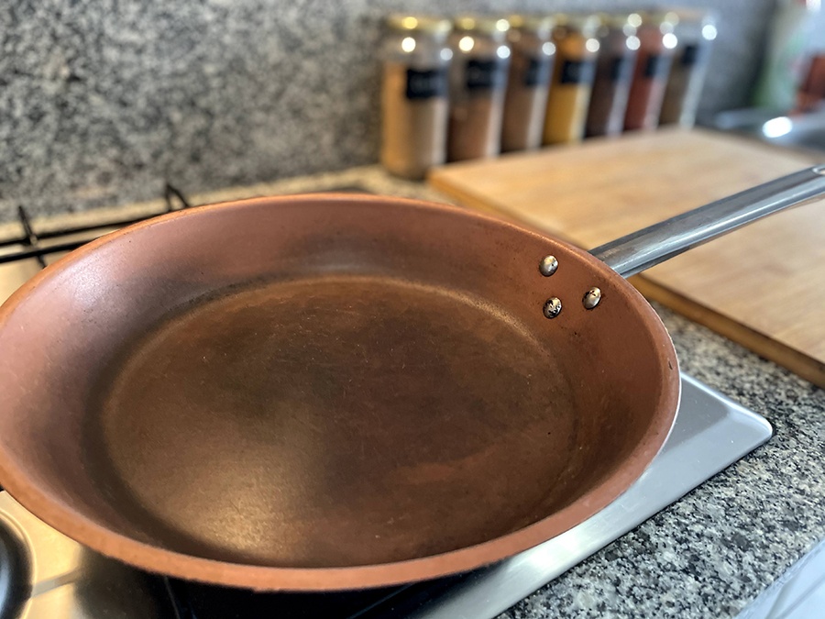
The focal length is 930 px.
The spice jar @ (414,94) is more remote from the camera than the spot at (563,393) by 8.2 inches.
Measured from the camera, the spot at (197,156) is 27.5 inches away.
The distance between the lens and the spice jar lid @ (419,24) is 27.2 inches.
The distance from the camera to the spot at (519,344) is 21.3 inches.
In this image, the depth of the spot at (361,21) is roughly 28.4 inches.
Taking depth into account, the spice jar lid @ (419,24) and the spice jar @ (414,94) are 2.1 inches apart.
